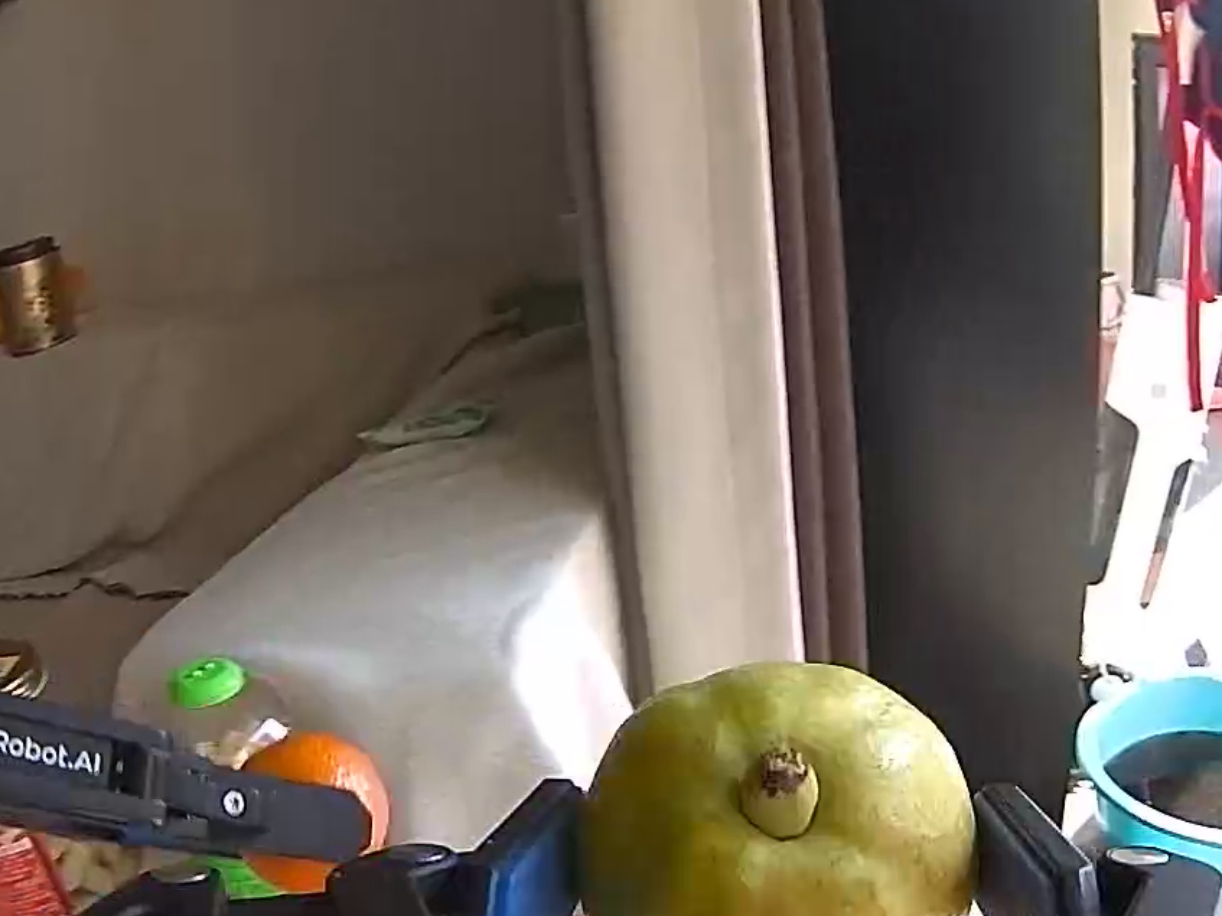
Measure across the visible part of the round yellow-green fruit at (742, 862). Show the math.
True span ≈ 4.5 cm
Edges: (577, 862), (974, 862)
Span in the image = 974 - 577 = 397 px
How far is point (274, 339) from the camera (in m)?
1.080
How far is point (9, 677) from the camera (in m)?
0.453
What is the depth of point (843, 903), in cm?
10.9
